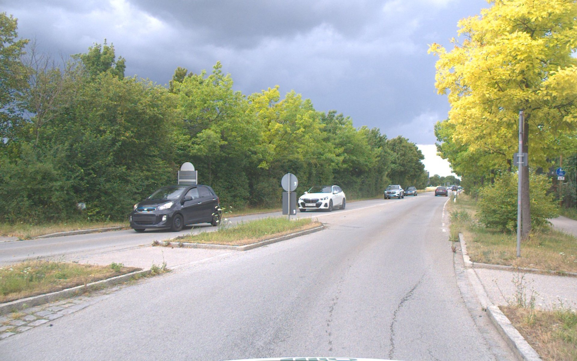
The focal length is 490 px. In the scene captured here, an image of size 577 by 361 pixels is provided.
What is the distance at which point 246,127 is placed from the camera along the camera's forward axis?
25919mm

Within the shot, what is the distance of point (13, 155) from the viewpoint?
16937 millimetres

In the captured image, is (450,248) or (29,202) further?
(29,202)

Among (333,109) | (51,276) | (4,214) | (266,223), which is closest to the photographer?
(51,276)

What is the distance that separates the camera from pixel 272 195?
108 feet

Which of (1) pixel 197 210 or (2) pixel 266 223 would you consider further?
(1) pixel 197 210

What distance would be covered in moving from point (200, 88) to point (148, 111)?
8.56m

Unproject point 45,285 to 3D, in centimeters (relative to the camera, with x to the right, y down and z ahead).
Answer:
(-306, 126, 600)

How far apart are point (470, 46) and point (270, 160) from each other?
76.6 ft

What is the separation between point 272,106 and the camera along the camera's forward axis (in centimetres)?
3542

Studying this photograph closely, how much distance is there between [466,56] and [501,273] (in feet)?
13.8

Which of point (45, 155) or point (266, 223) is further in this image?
point (45, 155)

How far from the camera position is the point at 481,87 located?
993cm

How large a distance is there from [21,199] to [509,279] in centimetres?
1432

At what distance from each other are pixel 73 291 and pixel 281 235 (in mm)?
7018

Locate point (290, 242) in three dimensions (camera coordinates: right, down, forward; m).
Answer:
(-0.06, 1.49, 11.66)

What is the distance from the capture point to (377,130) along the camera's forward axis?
215 ft

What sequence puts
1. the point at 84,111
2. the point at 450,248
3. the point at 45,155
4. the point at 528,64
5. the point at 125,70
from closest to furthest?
the point at 528,64 → the point at 450,248 → the point at 45,155 → the point at 84,111 → the point at 125,70

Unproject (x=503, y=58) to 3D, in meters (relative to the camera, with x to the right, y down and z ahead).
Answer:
(4.34, -2.34, 10.01)

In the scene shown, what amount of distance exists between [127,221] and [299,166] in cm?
2265

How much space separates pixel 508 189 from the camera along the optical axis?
14.6 metres

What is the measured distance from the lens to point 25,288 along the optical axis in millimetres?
5860

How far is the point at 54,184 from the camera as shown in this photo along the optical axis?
614 inches
